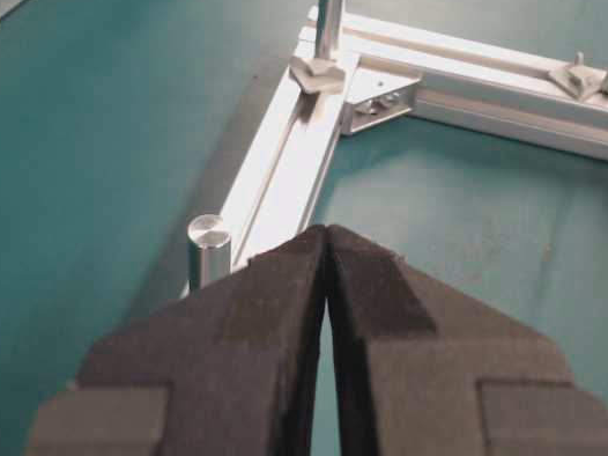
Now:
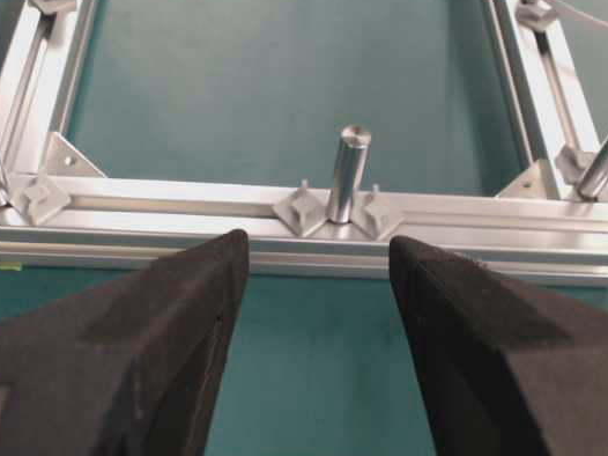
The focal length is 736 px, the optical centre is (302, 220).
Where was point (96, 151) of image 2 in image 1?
out of view
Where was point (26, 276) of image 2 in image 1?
out of view
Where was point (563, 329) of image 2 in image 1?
on the gripper
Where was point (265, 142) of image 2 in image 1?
out of view
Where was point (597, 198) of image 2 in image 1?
out of view
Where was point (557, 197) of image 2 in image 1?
out of view
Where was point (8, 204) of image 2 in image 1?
out of view
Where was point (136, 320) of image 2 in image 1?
on the gripper
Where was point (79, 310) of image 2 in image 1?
on the gripper
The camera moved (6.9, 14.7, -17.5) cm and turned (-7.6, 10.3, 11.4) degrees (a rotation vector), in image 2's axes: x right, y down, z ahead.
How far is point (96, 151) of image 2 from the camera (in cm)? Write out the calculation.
Same point in image 1: out of view, so can't triangulate
Depth: about 38.0 cm
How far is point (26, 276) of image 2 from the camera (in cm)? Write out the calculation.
Same point in image 1: out of view, so can't triangulate
Depth: about 33.3 cm
